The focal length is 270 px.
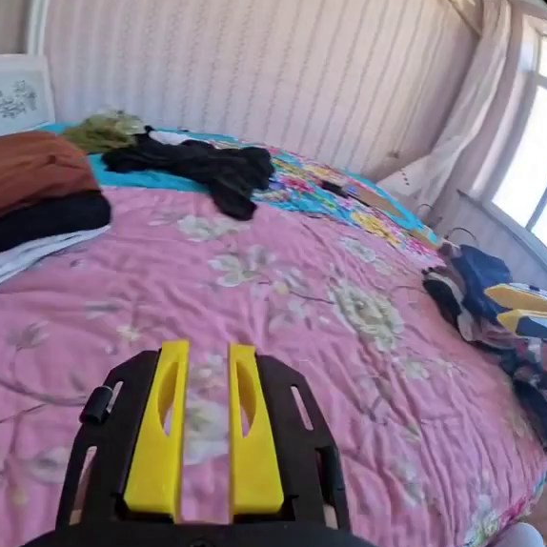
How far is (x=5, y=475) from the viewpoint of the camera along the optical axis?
92 millimetres

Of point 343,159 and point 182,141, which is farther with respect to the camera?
point 343,159

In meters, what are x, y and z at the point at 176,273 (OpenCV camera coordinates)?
(-0.137, -0.004, 0.370)

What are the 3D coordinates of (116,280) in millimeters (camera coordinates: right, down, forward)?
(-204, 1, 315)

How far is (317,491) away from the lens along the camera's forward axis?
2.18 inches

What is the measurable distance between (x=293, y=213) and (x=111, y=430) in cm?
71.6

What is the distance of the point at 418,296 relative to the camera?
0.626 m

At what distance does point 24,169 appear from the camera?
0.243 meters

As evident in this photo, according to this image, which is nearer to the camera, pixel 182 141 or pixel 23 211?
pixel 23 211

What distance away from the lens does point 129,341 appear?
0.805ft

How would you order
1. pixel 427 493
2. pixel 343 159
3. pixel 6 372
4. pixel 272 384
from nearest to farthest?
pixel 272 384
pixel 6 372
pixel 427 493
pixel 343 159

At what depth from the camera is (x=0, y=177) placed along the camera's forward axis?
21.4 centimetres

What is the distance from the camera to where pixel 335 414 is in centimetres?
28.2

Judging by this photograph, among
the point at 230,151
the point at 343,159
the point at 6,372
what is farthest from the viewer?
the point at 343,159

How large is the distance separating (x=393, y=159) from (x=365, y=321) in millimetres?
1820

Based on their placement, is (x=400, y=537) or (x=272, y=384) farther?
(x=400, y=537)

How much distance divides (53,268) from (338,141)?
72.10 inches

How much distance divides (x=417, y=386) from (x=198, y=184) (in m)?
0.669

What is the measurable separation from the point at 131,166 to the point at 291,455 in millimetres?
824

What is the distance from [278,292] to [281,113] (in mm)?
1510

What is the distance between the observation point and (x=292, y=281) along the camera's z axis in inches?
18.48

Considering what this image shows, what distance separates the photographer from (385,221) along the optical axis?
3.582ft

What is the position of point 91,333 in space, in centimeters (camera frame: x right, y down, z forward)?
(-19.2, 5.6, 23.5)
